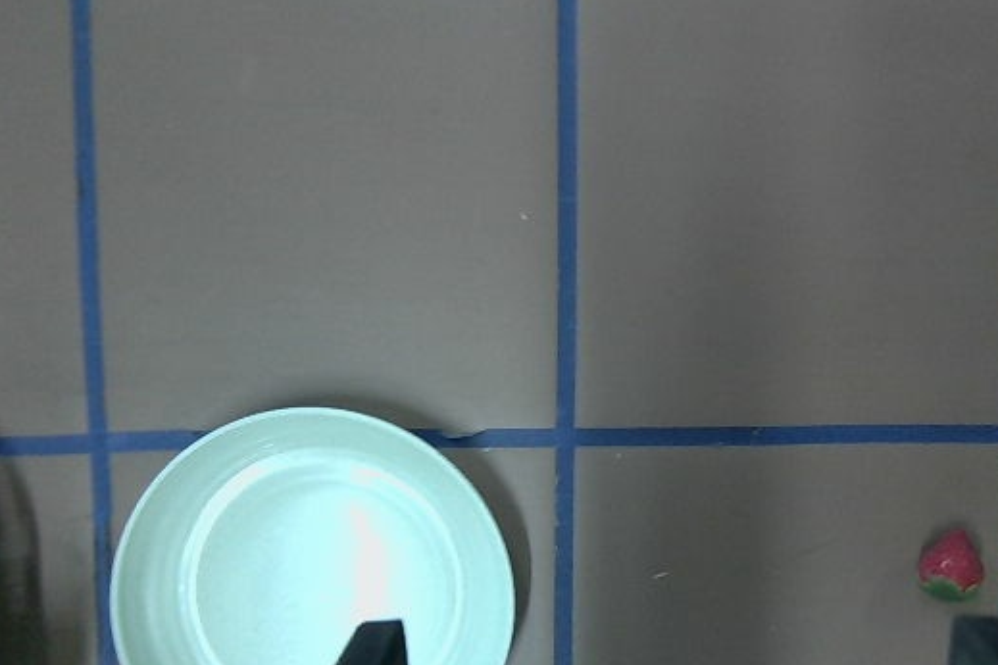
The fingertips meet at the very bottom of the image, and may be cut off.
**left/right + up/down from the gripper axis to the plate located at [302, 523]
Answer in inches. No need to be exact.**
The sideways and vertical offset from the gripper's axis to the plate located at [302, 523] is 7in left and 3in down.

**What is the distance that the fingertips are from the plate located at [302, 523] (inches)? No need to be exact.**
The fingertips are 14in from the plate located at [302, 523].

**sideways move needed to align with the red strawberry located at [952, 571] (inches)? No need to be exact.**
That's 6in right.

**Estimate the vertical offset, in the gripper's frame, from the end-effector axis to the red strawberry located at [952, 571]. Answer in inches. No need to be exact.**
The TCP, moving up or down in gripper coordinates to center on the red strawberry located at [952, 571], needs to go 4in down.

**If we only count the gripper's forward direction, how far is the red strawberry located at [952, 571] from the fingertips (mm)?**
The red strawberry located at [952, 571]: 290mm.

